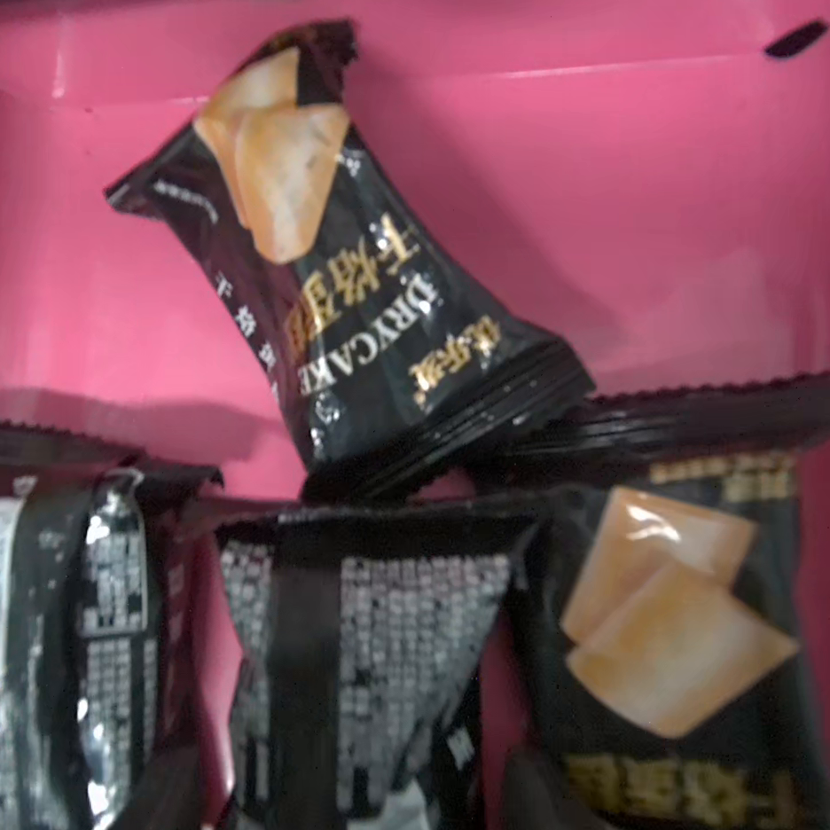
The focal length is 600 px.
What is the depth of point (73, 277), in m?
0.13
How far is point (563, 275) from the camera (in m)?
0.11
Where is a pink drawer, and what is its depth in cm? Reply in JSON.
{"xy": [745, 215], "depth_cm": 10.7}
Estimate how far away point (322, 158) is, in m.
0.09
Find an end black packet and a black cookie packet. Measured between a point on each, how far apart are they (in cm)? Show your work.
End black packet: pixel (674, 725), depth: about 8.7 cm
Black cookie packet: pixel (402, 367), depth: about 9.3 cm
Difference across the image: about 6.3 cm
Depth difference = 9.3 - 8.7 = 0.6 cm
Total distance = sqrt(difference across the image^2 + depth difference^2) = sqrt(6.3^2 + 0.6^2) = 6.3 cm
